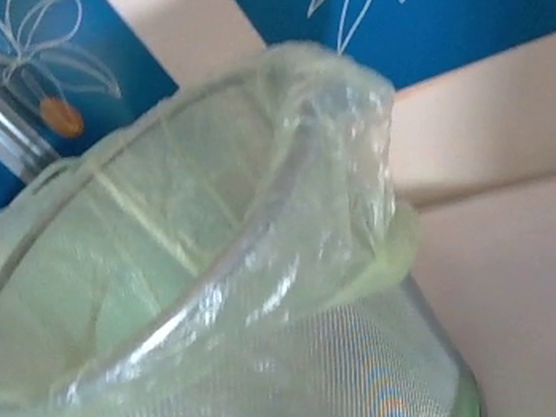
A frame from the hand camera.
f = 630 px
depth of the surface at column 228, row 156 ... 47 cm
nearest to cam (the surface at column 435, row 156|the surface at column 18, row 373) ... the surface at column 18, row 373
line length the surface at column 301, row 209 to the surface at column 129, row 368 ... 10 cm
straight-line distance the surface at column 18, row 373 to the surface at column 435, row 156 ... 45 cm
